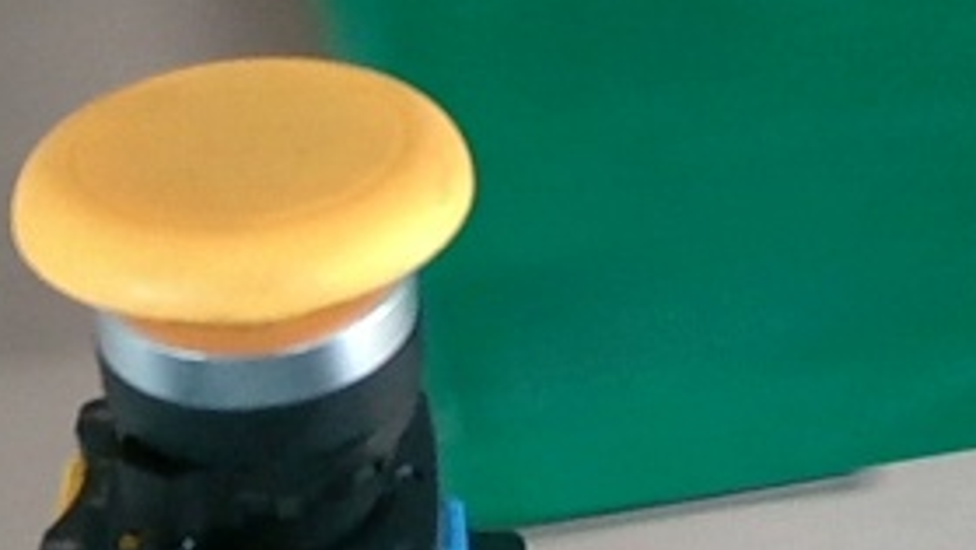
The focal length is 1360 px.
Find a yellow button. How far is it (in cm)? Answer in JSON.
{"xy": [229, 204], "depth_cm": 11.3}
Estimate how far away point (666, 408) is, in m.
0.222
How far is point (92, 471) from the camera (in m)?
0.132
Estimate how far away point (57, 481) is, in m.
0.309
